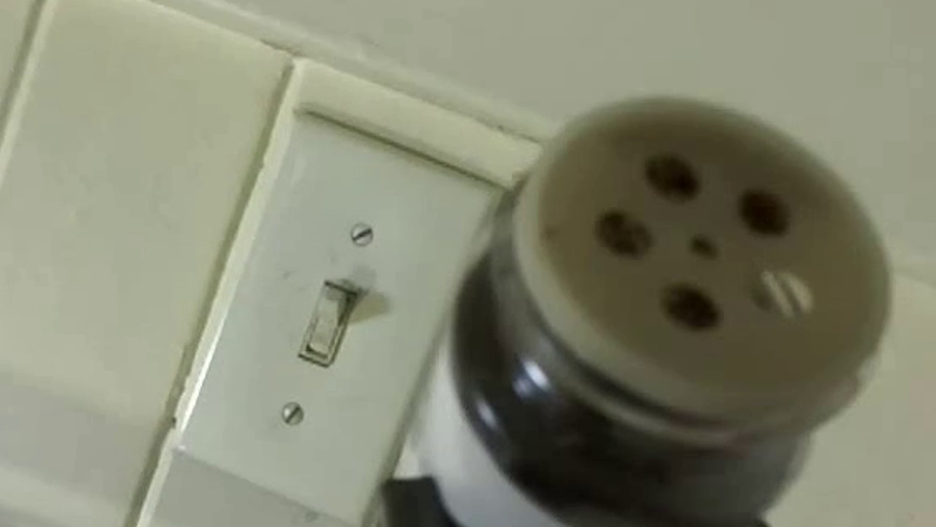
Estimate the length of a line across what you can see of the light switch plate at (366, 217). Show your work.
True span ≈ 12.1 cm
Edge pixels: (266, 487), (417, 103)
Span in the image = √((417 − 266)² + (487 − 103)²) = 413 px
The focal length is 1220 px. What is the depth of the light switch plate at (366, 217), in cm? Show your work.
Depth = focal length × true span ÷ span in the image = 1220 × 12.1 ÷ 413 = 35.7 cm
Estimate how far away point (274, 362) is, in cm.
36.1
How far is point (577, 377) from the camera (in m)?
0.12
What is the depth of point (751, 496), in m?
0.13
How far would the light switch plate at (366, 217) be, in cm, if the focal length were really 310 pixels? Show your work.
Depth = focal length × true span ÷ span in the image = 310 × 12.1 ÷ 413 = 9.1 cm
